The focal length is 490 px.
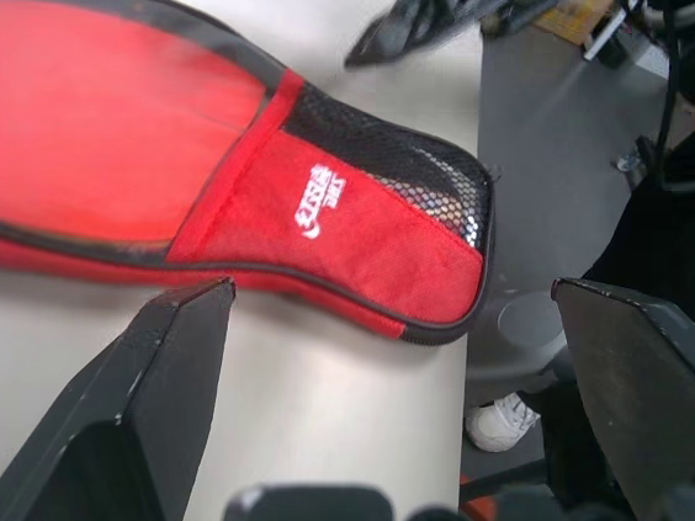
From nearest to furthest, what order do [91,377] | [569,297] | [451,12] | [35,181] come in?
1. [91,377]
2. [569,297]
3. [35,181]
4. [451,12]

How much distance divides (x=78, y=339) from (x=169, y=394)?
0.100 metres

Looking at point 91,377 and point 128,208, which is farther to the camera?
point 128,208

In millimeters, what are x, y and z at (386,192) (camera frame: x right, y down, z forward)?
(17, -29, 212)

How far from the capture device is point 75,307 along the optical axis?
0.507 feet

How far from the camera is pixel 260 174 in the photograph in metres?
0.201

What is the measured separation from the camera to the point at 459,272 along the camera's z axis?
207 mm

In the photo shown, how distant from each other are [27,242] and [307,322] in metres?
0.096

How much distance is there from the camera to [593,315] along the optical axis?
0.290 feet

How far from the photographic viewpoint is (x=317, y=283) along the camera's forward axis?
17.9 cm

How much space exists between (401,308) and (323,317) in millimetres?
30

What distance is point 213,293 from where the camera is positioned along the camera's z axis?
0.094m

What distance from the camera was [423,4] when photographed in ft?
0.744

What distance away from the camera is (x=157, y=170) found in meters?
0.188

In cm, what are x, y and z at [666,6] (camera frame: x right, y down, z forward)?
(19.6, -15.7, 29.0)

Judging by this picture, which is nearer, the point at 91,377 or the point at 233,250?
the point at 91,377

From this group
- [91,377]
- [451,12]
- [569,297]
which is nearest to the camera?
[91,377]

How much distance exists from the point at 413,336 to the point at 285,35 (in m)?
0.217

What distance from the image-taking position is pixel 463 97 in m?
0.340

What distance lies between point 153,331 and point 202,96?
178mm

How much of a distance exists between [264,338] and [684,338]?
0.439 ft

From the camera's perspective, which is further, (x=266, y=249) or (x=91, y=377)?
(x=266, y=249)

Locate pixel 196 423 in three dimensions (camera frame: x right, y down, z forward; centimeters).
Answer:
(-2.4, 2.6, 7.9)
